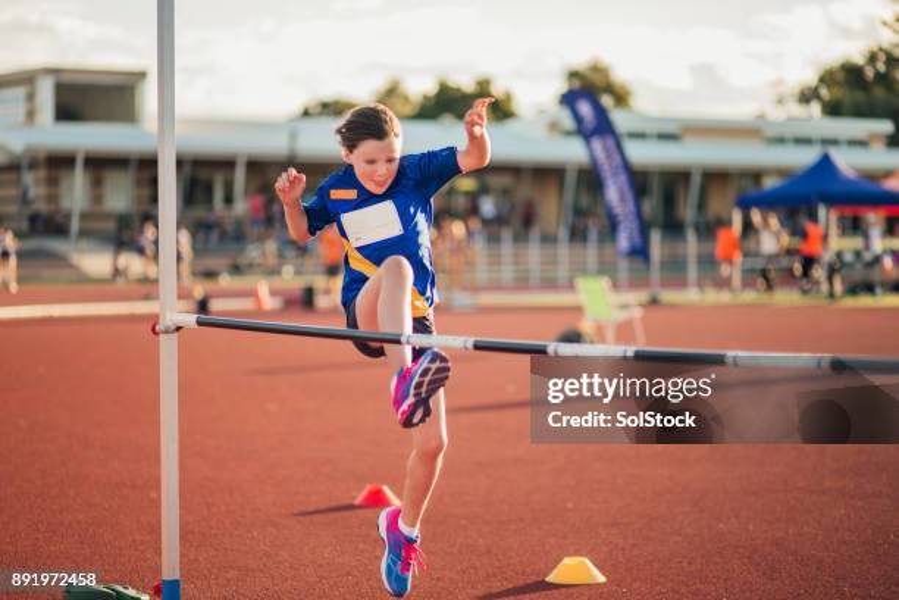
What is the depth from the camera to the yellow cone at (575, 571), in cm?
563.7
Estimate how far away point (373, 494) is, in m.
7.363
